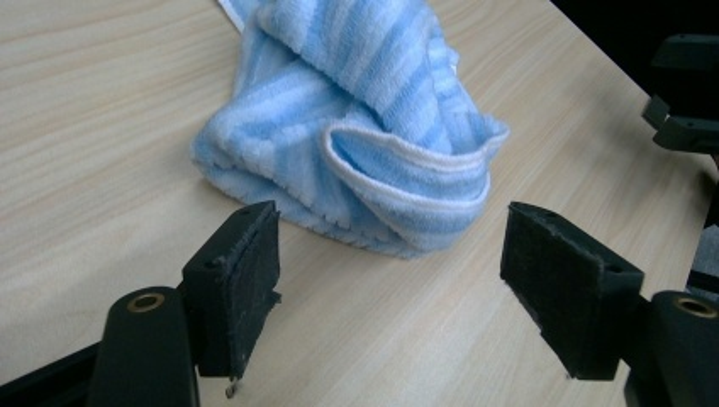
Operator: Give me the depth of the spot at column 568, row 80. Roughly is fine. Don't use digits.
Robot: three hundred thirty-two millimetres
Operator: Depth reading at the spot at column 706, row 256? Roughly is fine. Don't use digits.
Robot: one thousand four hundred forty-nine millimetres
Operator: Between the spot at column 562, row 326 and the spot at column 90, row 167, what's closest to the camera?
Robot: the spot at column 562, row 326
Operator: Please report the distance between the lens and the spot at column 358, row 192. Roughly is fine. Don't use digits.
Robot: one hundred thirty-seven millimetres
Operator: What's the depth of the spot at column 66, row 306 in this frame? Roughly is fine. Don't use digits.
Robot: one hundred forty-two millimetres
